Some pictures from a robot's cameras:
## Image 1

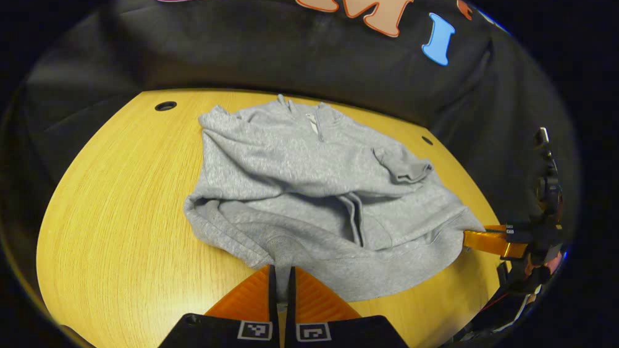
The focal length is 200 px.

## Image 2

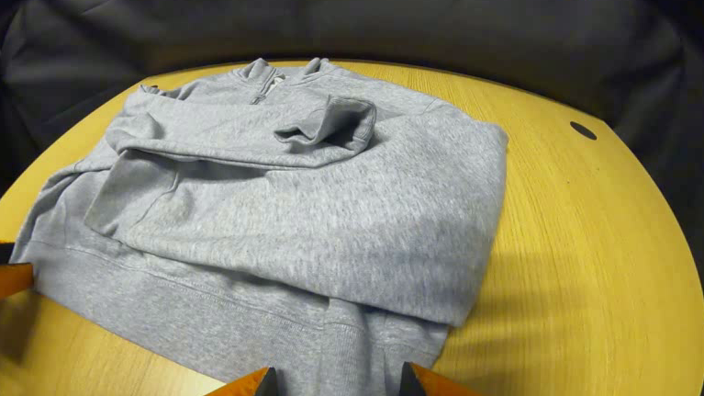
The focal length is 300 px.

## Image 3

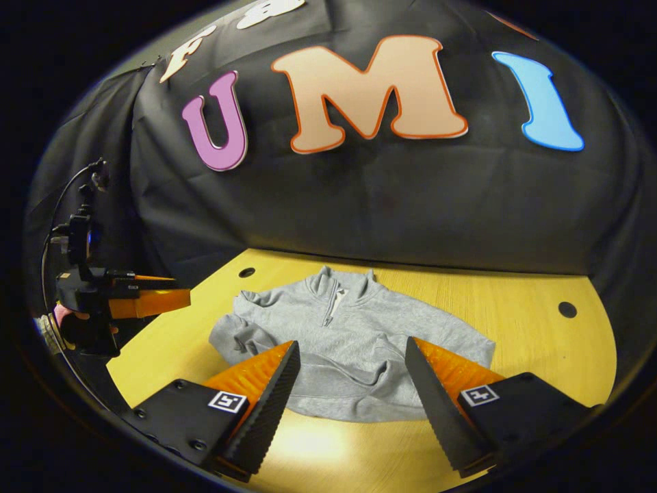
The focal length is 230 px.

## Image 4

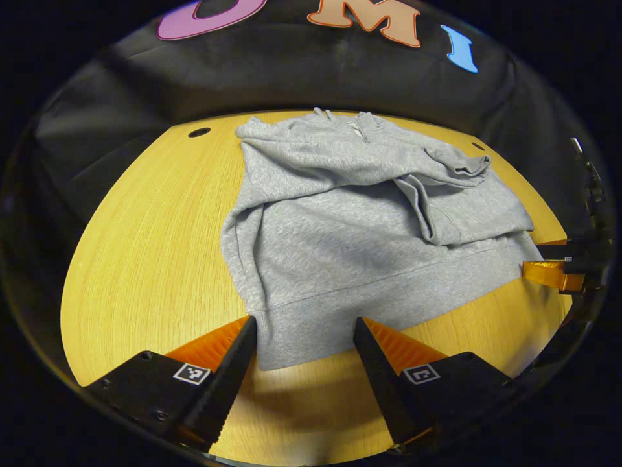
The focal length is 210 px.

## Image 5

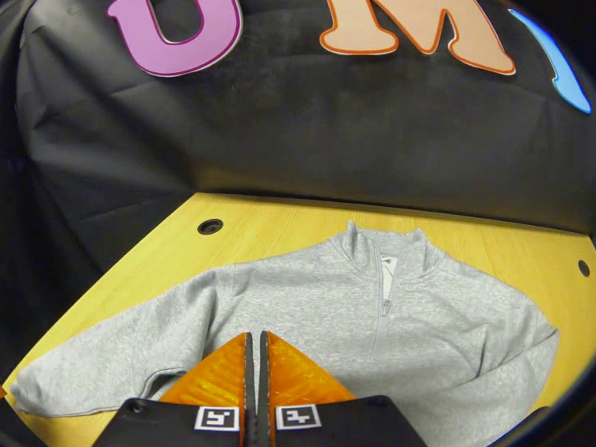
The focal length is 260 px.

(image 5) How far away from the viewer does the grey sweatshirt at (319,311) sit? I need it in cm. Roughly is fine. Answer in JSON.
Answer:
{"result_cm": 31}
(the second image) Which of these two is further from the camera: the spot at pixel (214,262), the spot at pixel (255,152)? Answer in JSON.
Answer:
{"result": "spot at pixel (255,152)"}
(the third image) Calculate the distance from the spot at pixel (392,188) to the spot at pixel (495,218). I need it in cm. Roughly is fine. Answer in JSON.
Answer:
{"result_cm": 25}
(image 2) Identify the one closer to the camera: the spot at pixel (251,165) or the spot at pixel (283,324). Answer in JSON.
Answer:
{"result": "spot at pixel (283,324)"}
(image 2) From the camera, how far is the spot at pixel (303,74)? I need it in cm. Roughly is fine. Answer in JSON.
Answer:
{"result_cm": 41}
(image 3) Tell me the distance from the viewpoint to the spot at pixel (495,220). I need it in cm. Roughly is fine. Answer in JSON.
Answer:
{"result_cm": 38}
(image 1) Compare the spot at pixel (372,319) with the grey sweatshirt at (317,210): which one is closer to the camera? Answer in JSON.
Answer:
{"result": "spot at pixel (372,319)"}
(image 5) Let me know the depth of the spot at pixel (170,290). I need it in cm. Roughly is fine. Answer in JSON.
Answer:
{"result_cm": 31}
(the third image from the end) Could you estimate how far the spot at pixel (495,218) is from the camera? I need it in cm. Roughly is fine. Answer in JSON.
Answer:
{"result_cm": 38}
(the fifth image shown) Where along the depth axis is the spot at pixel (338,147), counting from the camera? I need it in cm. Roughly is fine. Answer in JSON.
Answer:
{"result_cm": 43}
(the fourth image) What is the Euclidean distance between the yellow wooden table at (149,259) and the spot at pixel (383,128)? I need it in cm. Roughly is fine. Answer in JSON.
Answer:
{"result_cm": 50}
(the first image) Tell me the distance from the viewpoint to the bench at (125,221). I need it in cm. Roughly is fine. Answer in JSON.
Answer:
{"result_cm": 15}
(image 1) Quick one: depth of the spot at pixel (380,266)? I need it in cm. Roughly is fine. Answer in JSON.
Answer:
{"result_cm": 19}
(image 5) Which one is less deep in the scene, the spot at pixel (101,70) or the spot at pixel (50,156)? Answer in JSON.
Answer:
{"result": "spot at pixel (101,70)"}
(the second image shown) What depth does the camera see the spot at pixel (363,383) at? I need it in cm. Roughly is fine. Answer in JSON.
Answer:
{"result_cm": 11}
